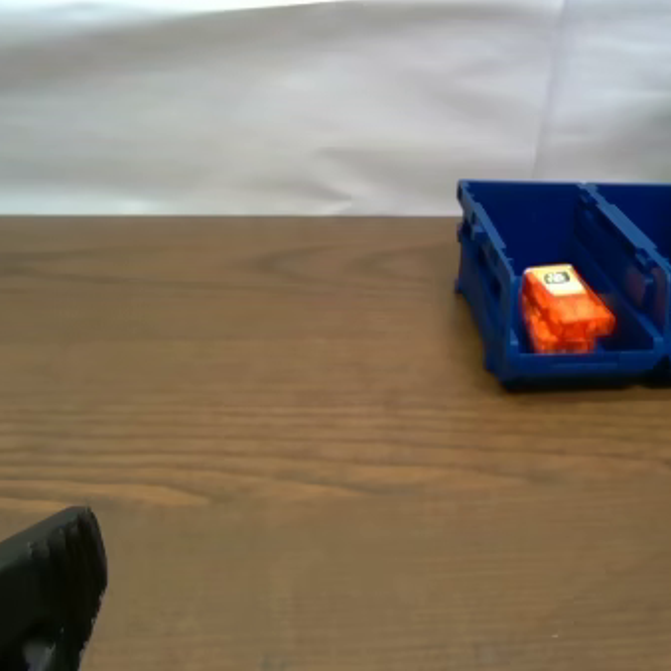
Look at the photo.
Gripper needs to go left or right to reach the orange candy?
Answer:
right
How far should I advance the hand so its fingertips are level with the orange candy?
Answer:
29.1 cm
